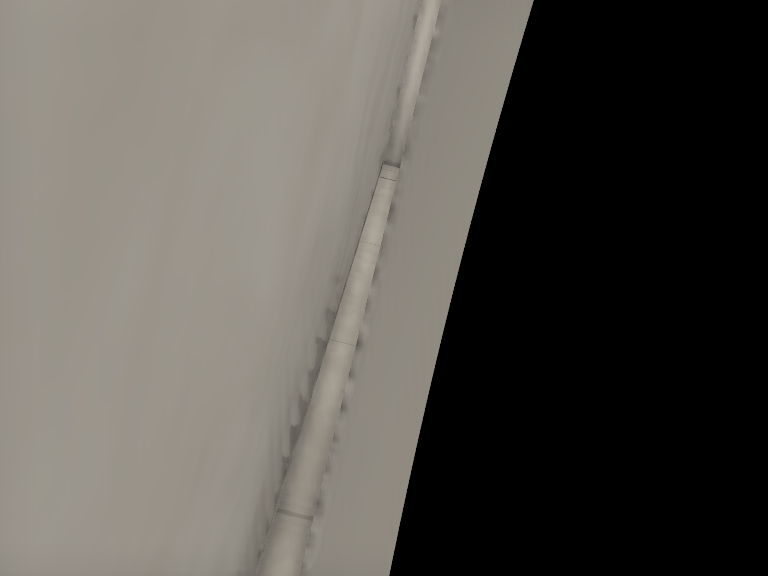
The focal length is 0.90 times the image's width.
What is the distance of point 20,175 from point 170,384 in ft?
0.757

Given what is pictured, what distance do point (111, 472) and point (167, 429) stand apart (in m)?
0.089

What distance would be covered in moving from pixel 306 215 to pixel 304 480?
4.187 feet

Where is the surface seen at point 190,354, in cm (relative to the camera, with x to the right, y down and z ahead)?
(-12.0, 4.1, 42.8)

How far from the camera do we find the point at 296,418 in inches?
67.29

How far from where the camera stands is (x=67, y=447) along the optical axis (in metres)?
0.265

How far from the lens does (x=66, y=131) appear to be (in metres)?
0.203

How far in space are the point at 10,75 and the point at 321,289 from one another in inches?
50.84

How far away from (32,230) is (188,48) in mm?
125

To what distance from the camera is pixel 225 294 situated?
488 mm

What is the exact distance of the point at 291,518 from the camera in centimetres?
184.0

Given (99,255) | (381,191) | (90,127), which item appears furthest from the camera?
(381,191)

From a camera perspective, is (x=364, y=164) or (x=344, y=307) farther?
(x=344, y=307)

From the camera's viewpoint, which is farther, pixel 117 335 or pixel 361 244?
pixel 361 244

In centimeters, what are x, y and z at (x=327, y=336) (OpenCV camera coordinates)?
(-18.9, 16.3, 231.6)

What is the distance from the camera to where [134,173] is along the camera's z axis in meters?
0.264

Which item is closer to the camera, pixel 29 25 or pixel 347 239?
pixel 29 25

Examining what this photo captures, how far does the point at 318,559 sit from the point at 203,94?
0.269m

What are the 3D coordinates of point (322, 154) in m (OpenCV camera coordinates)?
(-0.077, -0.168, 0.868)

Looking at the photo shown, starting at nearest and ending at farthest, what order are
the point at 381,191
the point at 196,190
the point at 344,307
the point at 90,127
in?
the point at 90,127, the point at 196,190, the point at 344,307, the point at 381,191

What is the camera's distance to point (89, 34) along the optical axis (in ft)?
0.665

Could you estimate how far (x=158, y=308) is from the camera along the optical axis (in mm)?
338

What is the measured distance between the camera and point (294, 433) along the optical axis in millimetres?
1785
